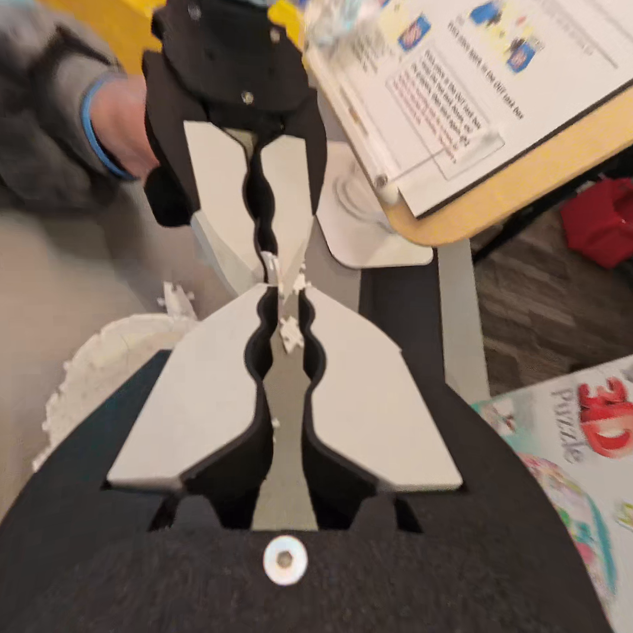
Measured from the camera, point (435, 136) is 12.3 inches away.
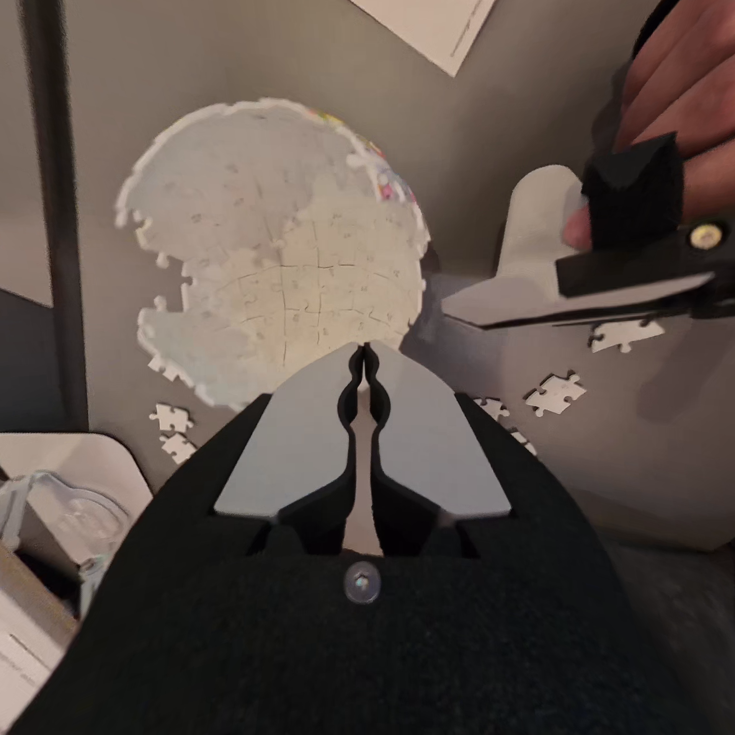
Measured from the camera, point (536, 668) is 1.6 inches away.
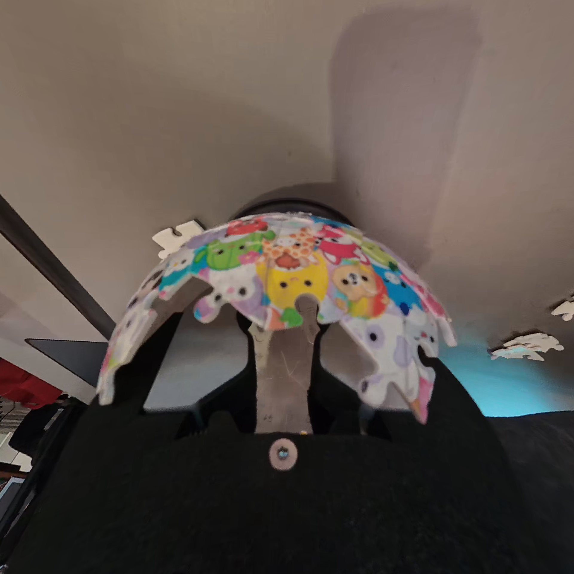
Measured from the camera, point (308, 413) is 5.5 inches away.
